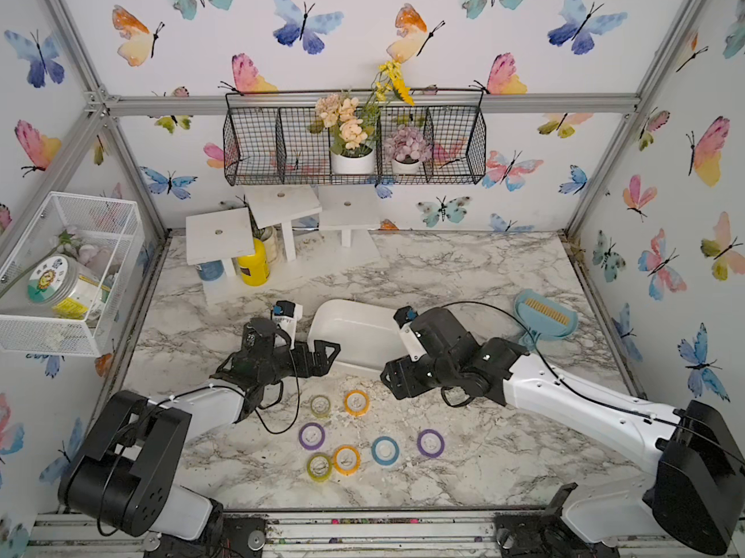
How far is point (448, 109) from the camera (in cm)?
94.9
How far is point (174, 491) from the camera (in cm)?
54.7
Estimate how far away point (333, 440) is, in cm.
87.1
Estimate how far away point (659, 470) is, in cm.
42.2
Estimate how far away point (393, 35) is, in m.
0.873
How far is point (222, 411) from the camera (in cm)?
61.8
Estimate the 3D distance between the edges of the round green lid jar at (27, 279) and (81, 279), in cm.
8.7
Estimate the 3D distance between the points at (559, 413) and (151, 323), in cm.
90.7
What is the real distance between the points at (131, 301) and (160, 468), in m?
0.805
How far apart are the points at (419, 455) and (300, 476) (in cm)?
23.4
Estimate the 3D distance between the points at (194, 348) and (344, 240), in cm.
46.6
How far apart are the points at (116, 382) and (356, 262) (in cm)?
64.5
